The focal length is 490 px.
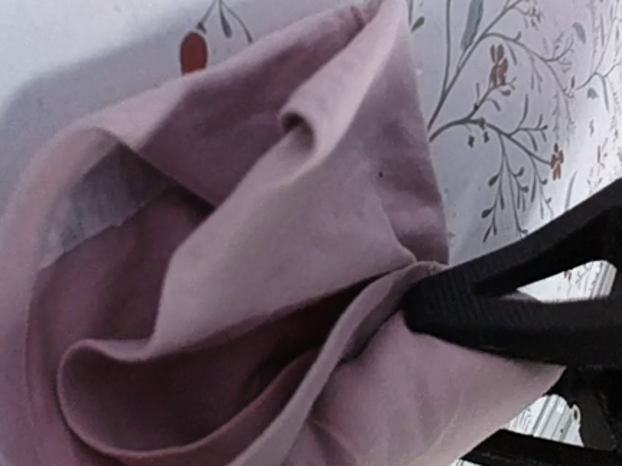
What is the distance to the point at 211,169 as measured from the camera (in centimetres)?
7.5

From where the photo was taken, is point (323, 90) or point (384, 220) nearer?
point (323, 90)

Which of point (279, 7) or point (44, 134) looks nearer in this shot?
point (44, 134)

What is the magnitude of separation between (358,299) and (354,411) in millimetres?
21

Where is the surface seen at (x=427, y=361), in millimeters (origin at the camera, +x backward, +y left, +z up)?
(-89, -22, -24)

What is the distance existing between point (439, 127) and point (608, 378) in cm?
8.6

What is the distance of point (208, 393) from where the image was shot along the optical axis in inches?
2.97

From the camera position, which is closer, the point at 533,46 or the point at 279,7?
the point at 279,7

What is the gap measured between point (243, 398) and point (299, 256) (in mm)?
26

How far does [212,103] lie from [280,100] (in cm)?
1.4

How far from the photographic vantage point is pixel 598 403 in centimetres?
11.5

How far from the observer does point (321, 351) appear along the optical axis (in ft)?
0.275

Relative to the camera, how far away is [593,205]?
4.64 inches

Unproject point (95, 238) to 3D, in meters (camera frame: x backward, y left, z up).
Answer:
(-0.067, 0.031, -0.001)

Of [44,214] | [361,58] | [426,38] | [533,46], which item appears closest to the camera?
[44,214]

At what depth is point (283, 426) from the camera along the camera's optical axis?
0.068 metres

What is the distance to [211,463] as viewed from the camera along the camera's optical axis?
2.58 inches

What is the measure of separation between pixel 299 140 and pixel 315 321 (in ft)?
0.107

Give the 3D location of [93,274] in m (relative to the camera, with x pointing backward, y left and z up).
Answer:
(-0.066, 0.032, -0.006)

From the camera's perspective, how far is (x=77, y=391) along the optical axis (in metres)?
0.062

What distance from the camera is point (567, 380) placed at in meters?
0.131

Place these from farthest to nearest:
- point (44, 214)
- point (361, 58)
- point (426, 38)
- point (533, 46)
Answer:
point (533, 46) → point (426, 38) → point (361, 58) → point (44, 214)

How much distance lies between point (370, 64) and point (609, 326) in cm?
6.9
